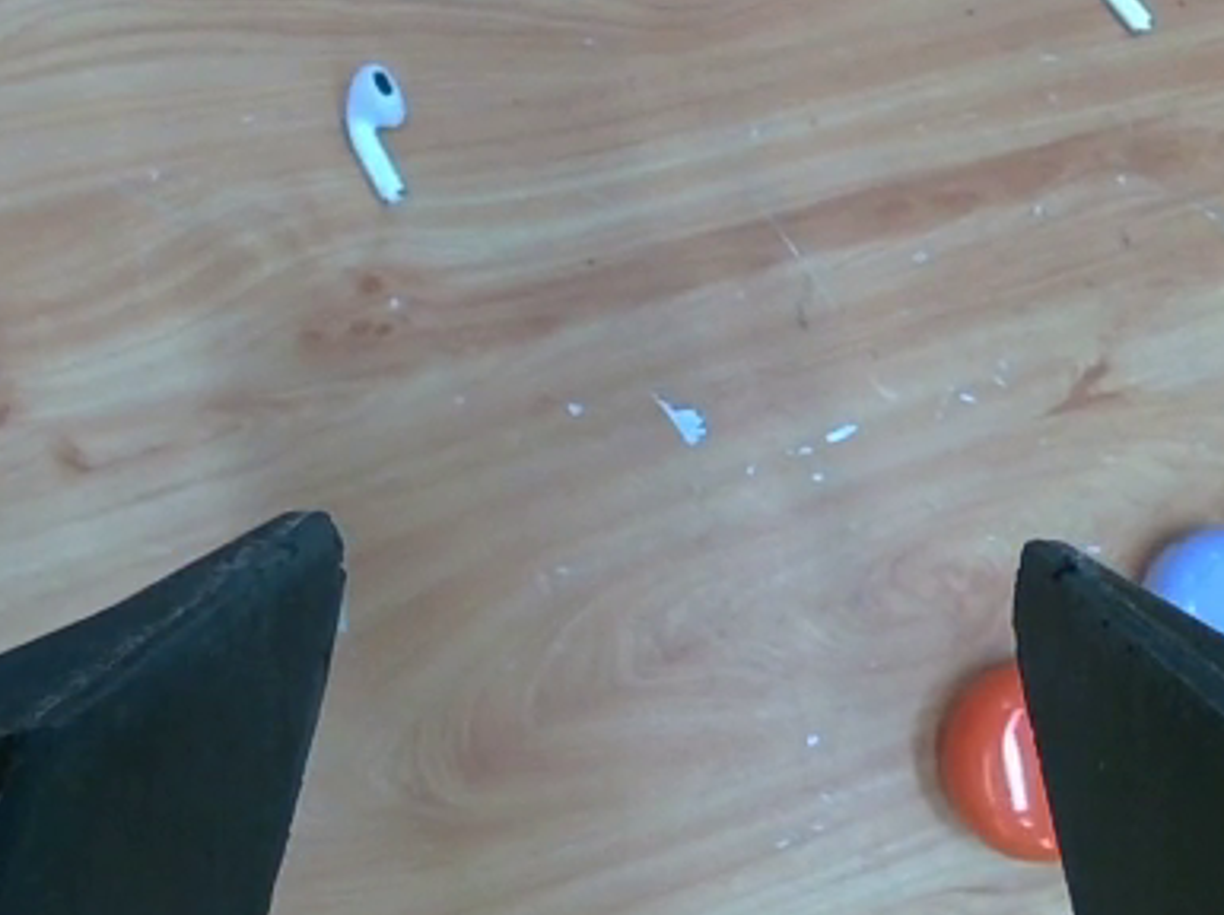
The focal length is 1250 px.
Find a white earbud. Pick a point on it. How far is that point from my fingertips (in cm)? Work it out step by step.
Where the fingertips would meet: at (668, 556), depth: about 14.9 cm
White earbud: at (376, 106), depth: about 30.4 cm
Ahead = object depth - fingertip depth = 30.4 - 14.9 = 15.5 cm
Right of the fingertips: about -7.2 cm
Down from the fingertips: about -9.1 cm
Total distance = sqrt(ahead^2 + right^2 + down^2) = sqrt(15.5^2 + (-7.2)^2 + (-9.1)^2) = 19.4 cm
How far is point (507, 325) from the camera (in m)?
0.310
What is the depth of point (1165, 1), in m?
0.369
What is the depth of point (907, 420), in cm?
33.2
